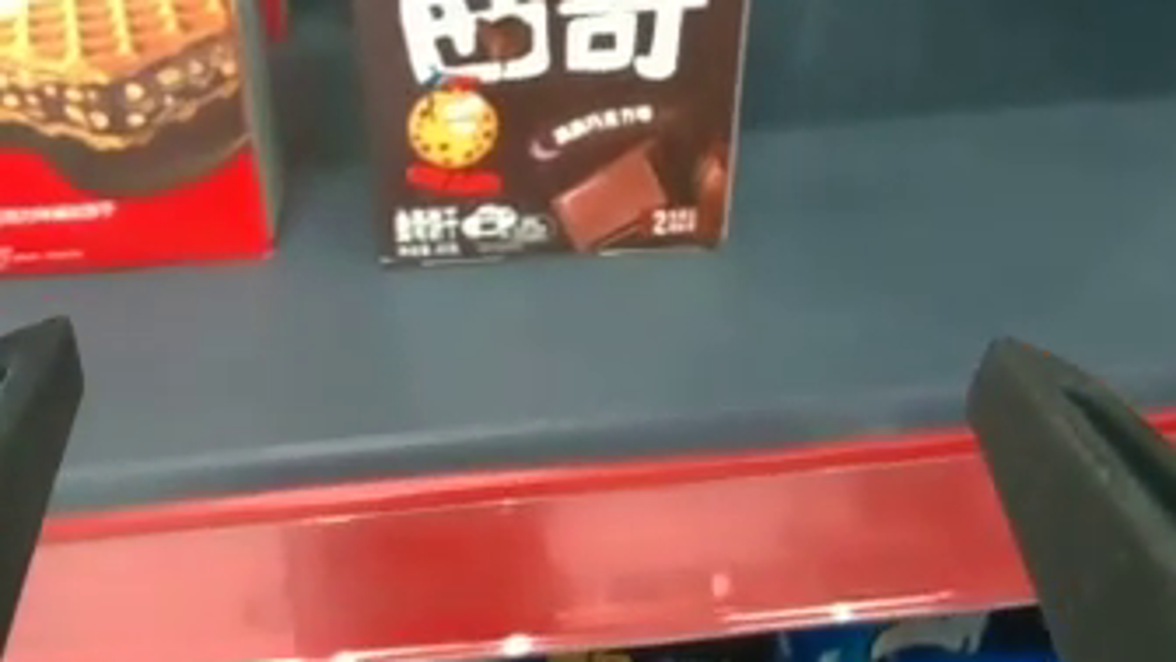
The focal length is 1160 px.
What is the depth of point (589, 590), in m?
0.254
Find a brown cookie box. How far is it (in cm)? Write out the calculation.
Location: (561, 5)
Opposite edges: (358, 28), (743, 28)
Span in the image = 743 − 358 = 385 px
Physical span ≈ 8.9 cm
Distance = focal length × physical span / span in the image = 1160 × 8.9 / 385 = 26.8 cm
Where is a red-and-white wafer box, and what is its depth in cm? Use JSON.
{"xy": [33, 1], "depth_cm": 26.6}
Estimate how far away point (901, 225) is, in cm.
30.9
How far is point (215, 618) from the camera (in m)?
0.253
